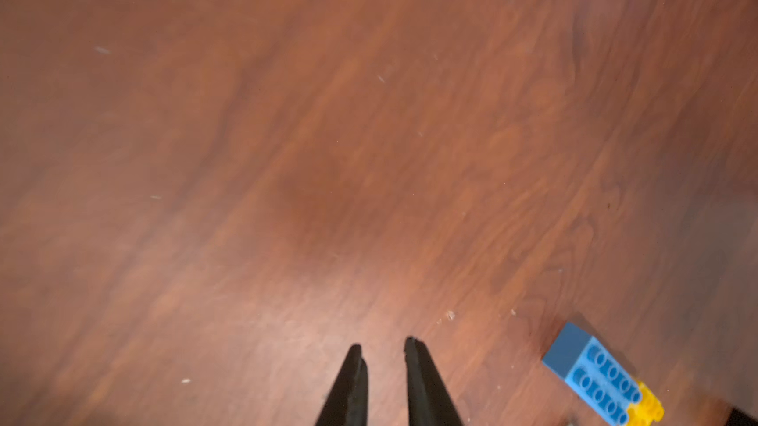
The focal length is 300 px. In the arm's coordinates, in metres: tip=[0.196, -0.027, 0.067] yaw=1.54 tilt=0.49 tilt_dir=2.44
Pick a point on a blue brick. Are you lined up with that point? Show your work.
Blue brick: pixel (578, 358)
Going straight down, the gripper lands at: (356, 276)
Offset right in the picture ~ 0.132 m
Offset up in the picture ~ -0.058 m
Picture right, in the arm's axes = (cos(yaw), sin(yaw)) = (cos(1.54), sin(1.54)) = (0.031, 1.000)
Picture up, in the arm's axes = (-sin(yaw), cos(yaw)) = (-1.000, 0.031)
Move = offset right * picture right + offset up * picture up = 0.132 * (0.031, 1.000) + (-0.058) * (-1.000, 0.031) = (0.062, 0.130) m
Goal = tip + move = (0.196, -0.027) + (0.062, 0.130) = (0.258, 0.103) m
Distance to move = sqrt(0.062**2 + 0.130**2) = 0.144 m
Lined up (within 0.02 m)? 0.144 >= 0.02, so no
